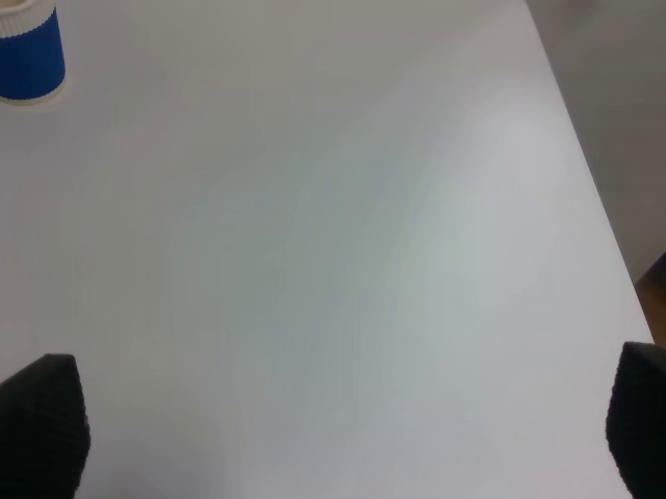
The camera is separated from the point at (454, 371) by 36 cm.
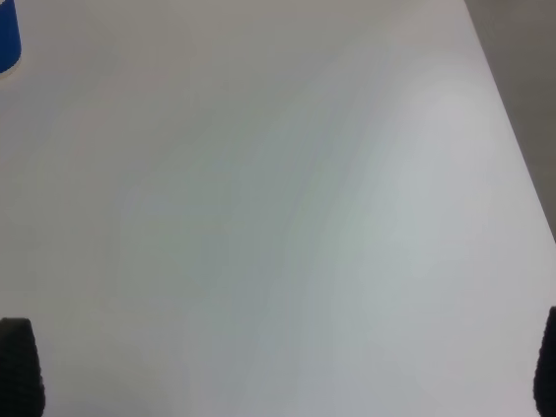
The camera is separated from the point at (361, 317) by 36 cm.
